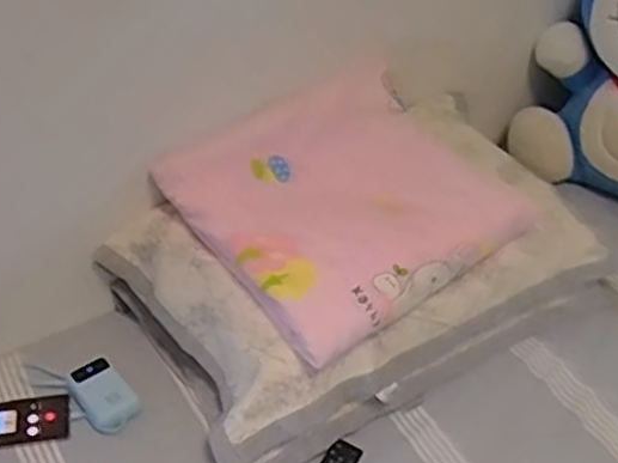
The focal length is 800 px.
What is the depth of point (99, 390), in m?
1.113
